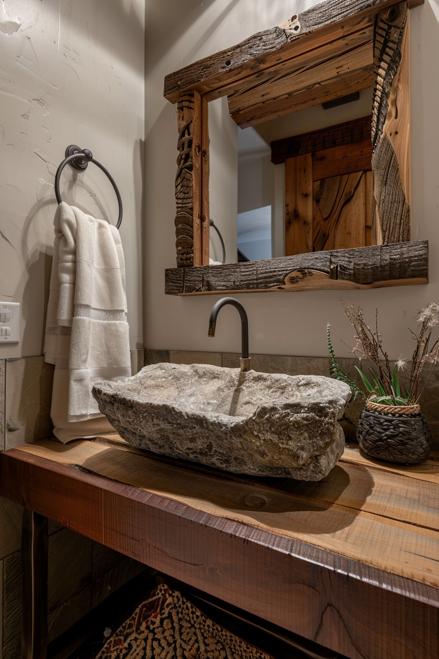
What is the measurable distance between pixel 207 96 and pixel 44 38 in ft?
1.78

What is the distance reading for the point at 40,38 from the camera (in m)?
1.05

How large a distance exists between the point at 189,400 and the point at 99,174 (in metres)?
0.90

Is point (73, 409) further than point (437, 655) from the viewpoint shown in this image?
Yes

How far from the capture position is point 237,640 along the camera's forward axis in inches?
39.8

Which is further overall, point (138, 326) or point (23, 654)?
point (138, 326)

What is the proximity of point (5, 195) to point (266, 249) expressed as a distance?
2.61 feet

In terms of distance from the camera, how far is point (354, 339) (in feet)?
3.30

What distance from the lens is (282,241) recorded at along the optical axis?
3.60 feet

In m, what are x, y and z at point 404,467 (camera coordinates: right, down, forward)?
(0.43, 0.32, 0.78)

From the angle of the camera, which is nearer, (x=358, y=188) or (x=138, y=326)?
(x=358, y=188)

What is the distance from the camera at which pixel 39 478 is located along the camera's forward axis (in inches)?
33.8

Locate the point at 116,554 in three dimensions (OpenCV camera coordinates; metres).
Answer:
(-0.39, 0.86, 1.29)

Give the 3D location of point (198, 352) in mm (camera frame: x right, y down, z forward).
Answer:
(-79, 86, 1278)

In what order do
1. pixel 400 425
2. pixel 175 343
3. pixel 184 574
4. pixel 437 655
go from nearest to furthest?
pixel 437 655 → pixel 184 574 → pixel 400 425 → pixel 175 343

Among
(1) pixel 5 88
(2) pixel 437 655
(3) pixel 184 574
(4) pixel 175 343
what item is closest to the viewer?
(2) pixel 437 655

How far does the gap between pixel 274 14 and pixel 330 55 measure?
0.27 metres

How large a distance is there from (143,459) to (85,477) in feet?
0.49

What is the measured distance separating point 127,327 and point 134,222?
500mm

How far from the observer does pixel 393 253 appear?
2.91 feet

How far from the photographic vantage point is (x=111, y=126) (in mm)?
1289

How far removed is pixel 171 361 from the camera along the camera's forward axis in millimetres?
1337

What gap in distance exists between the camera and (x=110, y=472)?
0.80 metres
